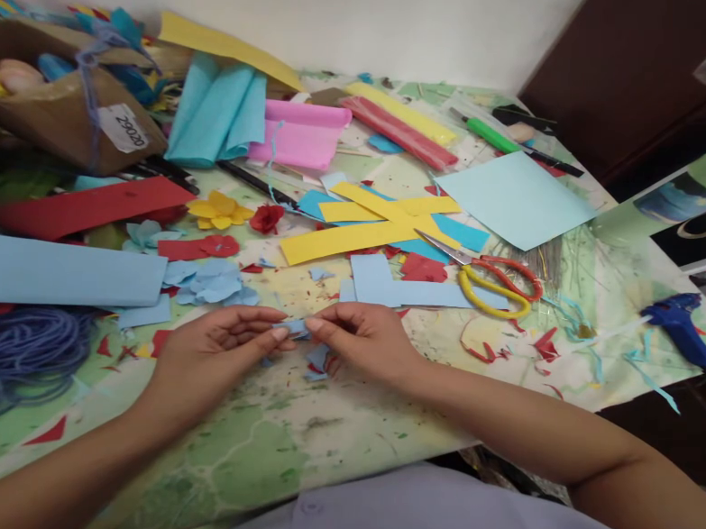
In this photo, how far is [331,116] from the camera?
1.391 ft

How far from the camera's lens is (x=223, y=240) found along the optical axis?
1.162 feet

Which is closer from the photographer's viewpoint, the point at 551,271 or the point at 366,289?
the point at 366,289

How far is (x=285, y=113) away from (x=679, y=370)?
2.317 feet

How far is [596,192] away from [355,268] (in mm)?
514

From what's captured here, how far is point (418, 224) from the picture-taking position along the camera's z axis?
387mm

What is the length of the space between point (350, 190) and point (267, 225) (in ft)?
0.45

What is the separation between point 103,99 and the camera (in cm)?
32.6

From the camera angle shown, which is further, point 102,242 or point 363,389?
point 102,242

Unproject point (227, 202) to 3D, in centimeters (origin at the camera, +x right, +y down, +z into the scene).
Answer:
(-14.2, -9.6, 35.2)

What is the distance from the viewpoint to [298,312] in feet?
1.03

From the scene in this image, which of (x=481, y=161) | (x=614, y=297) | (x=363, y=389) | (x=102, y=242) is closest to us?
(x=363, y=389)

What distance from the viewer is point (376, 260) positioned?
353 mm

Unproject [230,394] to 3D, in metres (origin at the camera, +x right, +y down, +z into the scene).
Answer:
(-0.108, 0.155, 0.267)

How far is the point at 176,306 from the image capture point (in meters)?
0.31

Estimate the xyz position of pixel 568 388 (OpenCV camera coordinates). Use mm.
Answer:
(239, 182, 282)

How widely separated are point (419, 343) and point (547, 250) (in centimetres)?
27.3

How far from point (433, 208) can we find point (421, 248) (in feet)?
0.32

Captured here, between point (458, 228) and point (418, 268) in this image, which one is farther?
point (458, 228)

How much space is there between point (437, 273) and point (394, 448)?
23.9 cm

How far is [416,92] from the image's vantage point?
24.18 inches

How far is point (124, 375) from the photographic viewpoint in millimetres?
275

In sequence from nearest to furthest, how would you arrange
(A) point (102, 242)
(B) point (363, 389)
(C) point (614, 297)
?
(B) point (363, 389) < (A) point (102, 242) < (C) point (614, 297)
